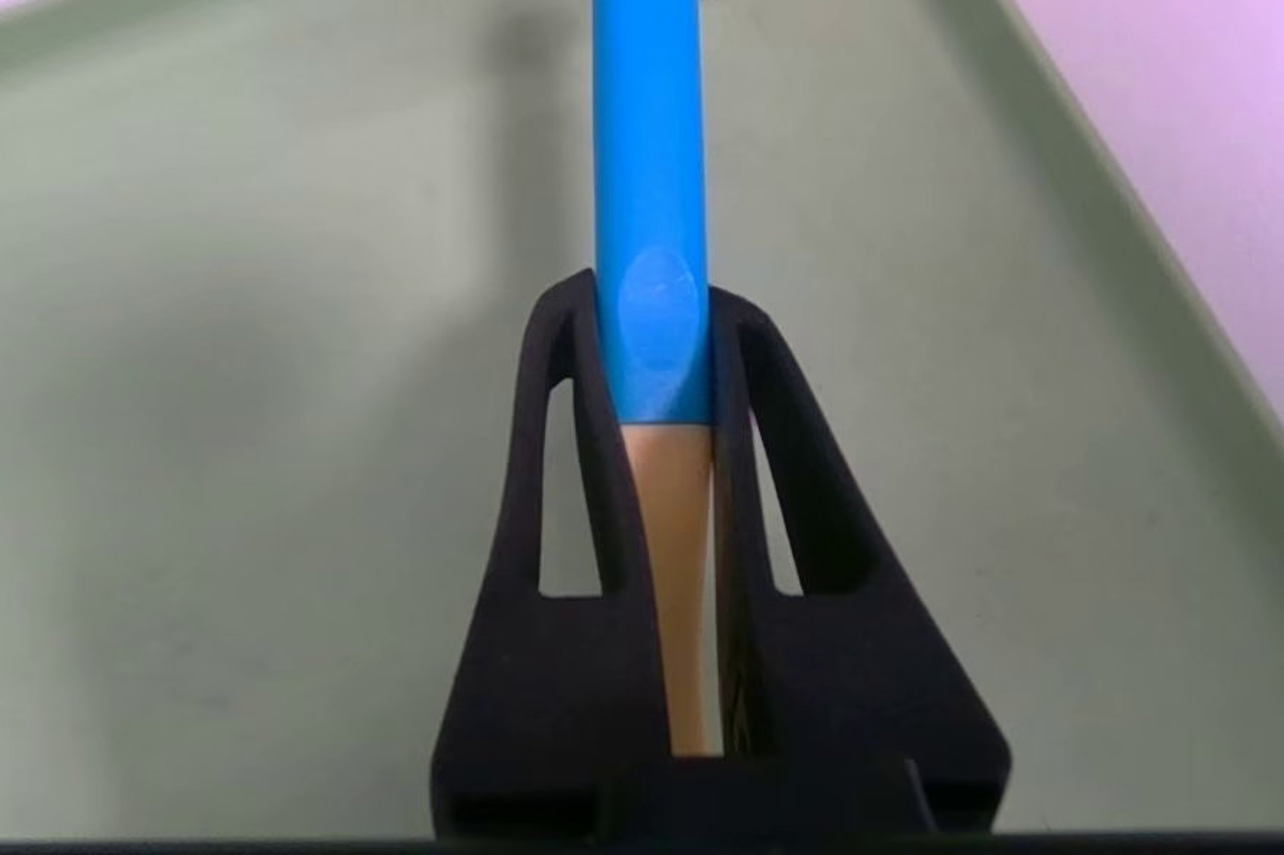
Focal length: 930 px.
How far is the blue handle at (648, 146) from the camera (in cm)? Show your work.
Real span ≈ 1.3 cm
Edge pixels: (595, 148), (702, 145)
Apparent span = √((702 - 595)² + (148 - 145)²) = 107 px
Distance from the camera = focal length × real span / apparent span = 930 × 1.3 / 107 = 11.3 cm
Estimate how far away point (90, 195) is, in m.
0.17
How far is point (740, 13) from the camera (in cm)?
17.8
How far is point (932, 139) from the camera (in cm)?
17.0
